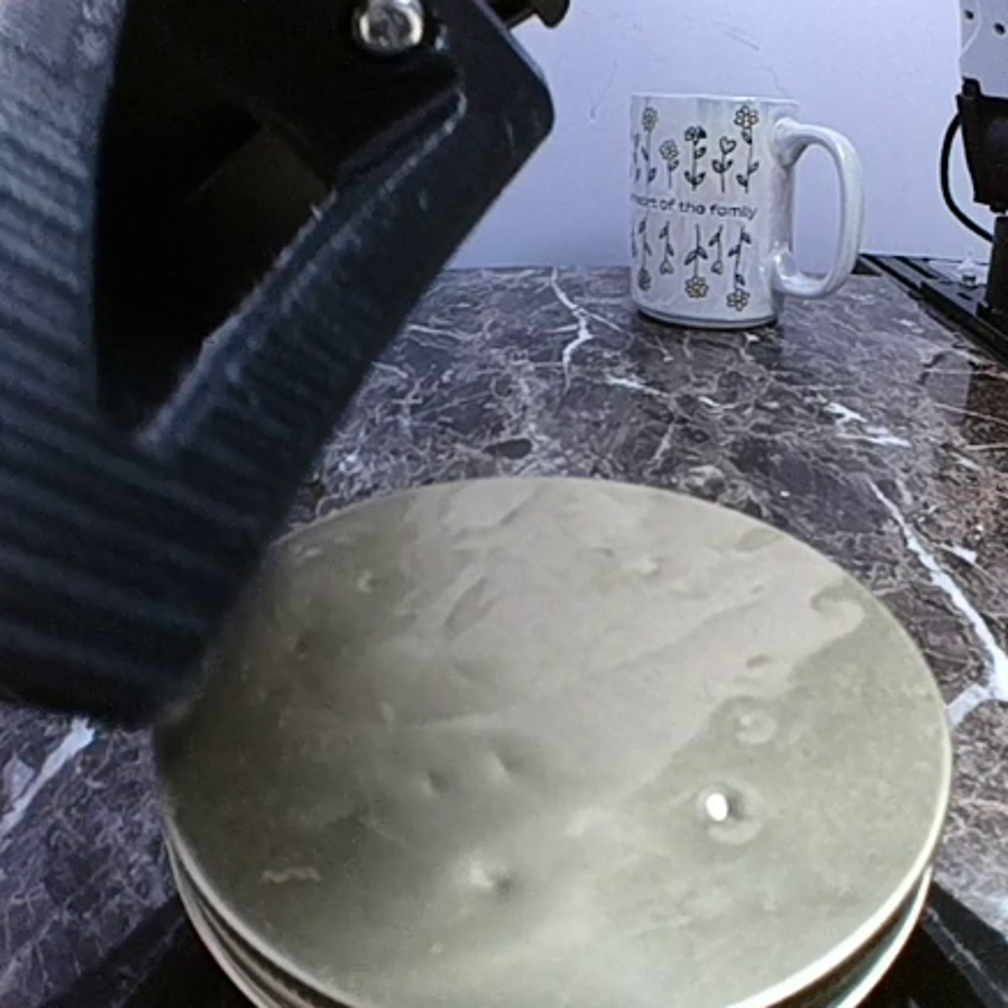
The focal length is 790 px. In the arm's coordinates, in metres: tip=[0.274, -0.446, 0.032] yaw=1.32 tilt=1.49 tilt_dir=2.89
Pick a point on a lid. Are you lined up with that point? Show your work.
Lid: pixel (543, 760)
Spot straight below the gripper: (554, 912)
Error right in the picture ≈ -0.001 m
Error up in the picture ≈ -0.005 m, ignoring height (the point only appears above the landing spot because of the viewpoint)
Picture right, in the arm's axes = (cos(yaw), sin(yaw)) = (cos(1.32), sin(1.32)) = (0.248, 0.969)
Picture up, in the arm's axes = (-sin(yaw), cos(yaw)) = (-0.969, 0.248)
Move = error right × picture right + error up × picture up = -0.001 × (0.248, 0.969) + (-0.005) × (-0.969, 0.248) = (0.005, -0.002) m
Target = tip + move = (0.274, -0.446) + (0.005, -0.002) = (0.279, -0.448) m
Length of the move = √(0.005² + (-0.002)²) = 0.005 m
Lined up (within 0.02 m)? 0.005 < 0.02, so yes
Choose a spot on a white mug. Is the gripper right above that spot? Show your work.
White mug: pixel (711, 167)
Spot straight below the gripper: (554, 912)
Error right in the picture ≈ 0.081 m
Error up in the picture ≈ 0.325 m
Picture right, in the arm's axes = (cos(yaw), sin(yaw)) = (cos(1.32), sin(1.32)) = (0.248, 0.969)
Picture up, in the arm's axes = (-sin(yaw), cos(yaw)) = (-0.969, 0.248)
Move = error right × picture right + error up × picture up = 0.081 × (0.248, 0.969) + 0.325 × (-0.969, 0.248) = (-0.295, 0.159) m
Target = tip + move = (0.274, -0.446) + (-0.295, 0.159) = (-0.021, -0.287) m
Length of the move = √((-0.295)² + 0.159²) = 0.335 m
Lined up (within 0.02 m)? 0.335 ≥ 0.02, so no
